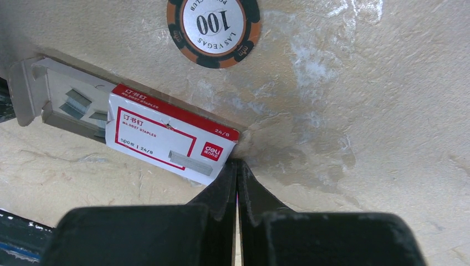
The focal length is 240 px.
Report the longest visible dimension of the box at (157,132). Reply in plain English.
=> It comes to about 6.6 cm.
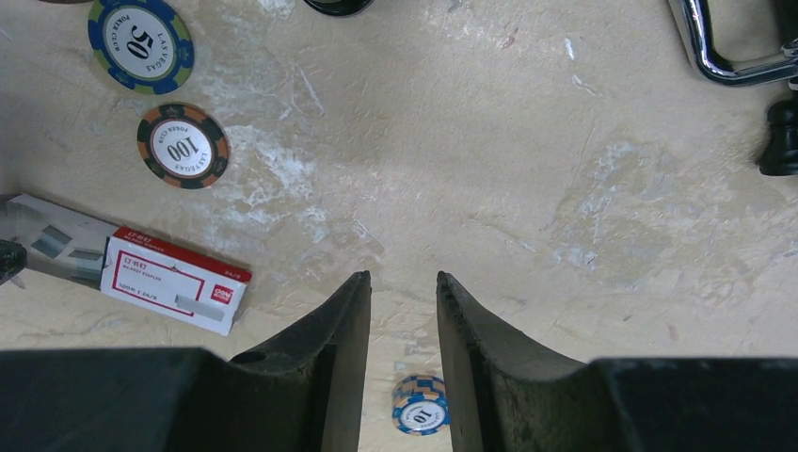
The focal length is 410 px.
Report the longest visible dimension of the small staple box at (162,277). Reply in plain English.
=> It comes to about 6.8 cm.
